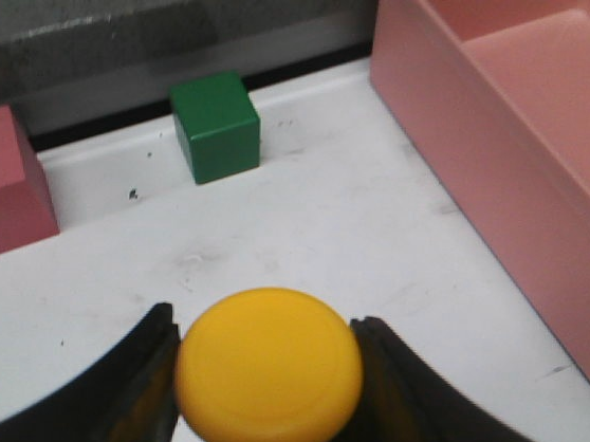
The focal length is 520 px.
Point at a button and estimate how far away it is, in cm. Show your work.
Position in the image: (270, 372)
Opposite edges: (205, 441), (332, 309)
Size in the image = √((332 − 205)² + (441 − 309)²) = 183 px
Actual size ≈ 3.7 cm
Distance from the camera = focal length × actual size ÷ size in the image = 520 × 3.7 ÷ 183 = 10.5 cm
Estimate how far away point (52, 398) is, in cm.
8.0
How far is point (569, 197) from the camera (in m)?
0.257
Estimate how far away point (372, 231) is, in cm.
35.3
